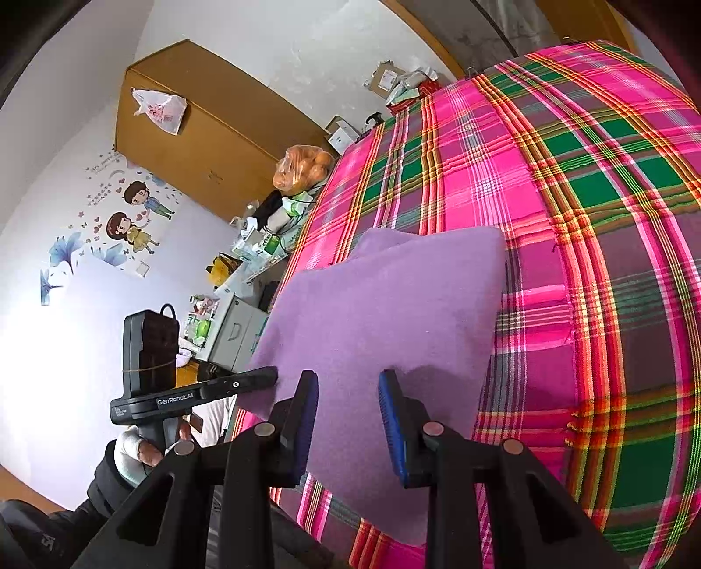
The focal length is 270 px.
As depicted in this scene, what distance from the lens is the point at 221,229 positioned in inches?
73.03

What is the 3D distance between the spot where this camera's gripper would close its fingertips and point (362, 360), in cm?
6.4

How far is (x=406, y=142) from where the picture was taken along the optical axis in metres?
0.387

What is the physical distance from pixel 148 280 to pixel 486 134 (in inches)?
75.51

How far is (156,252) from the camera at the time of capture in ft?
4.899

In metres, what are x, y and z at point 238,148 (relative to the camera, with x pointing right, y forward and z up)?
(-0.603, 1.217, 0.883)

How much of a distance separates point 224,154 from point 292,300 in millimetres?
1459

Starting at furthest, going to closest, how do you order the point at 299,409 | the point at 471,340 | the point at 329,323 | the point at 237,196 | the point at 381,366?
the point at 237,196
the point at 329,323
the point at 381,366
the point at 471,340
the point at 299,409

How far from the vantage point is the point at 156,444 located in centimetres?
19.3

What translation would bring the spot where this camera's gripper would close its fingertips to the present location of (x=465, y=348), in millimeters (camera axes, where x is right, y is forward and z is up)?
(69, 19, 12)

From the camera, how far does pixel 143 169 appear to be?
4.635 ft

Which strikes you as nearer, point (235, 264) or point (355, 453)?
point (355, 453)

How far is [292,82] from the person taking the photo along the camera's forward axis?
1.269 meters

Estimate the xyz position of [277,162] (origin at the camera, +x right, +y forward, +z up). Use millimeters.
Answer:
(-384, 1283, 792)

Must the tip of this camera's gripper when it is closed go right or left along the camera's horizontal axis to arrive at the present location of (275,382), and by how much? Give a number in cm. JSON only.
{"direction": "left", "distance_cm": 6.9}

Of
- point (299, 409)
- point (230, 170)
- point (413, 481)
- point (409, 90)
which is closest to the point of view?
point (413, 481)

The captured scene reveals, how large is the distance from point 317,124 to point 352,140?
332 mm

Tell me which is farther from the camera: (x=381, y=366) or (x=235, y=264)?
(x=235, y=264)

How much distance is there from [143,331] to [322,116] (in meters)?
1.855

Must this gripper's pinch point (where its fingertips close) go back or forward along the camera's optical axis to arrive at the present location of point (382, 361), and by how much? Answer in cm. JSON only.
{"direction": "forward", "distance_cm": 5.2}

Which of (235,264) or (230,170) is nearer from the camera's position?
(230,170)

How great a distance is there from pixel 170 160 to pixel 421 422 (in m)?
2.017

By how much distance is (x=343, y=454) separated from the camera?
6.37 inches

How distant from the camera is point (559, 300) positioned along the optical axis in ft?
0.422

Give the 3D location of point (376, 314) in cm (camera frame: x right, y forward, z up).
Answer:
(2.2, 20.7, -0.6)

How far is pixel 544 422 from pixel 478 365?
0.054 metres

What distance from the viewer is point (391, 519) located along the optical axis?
0.120 meters
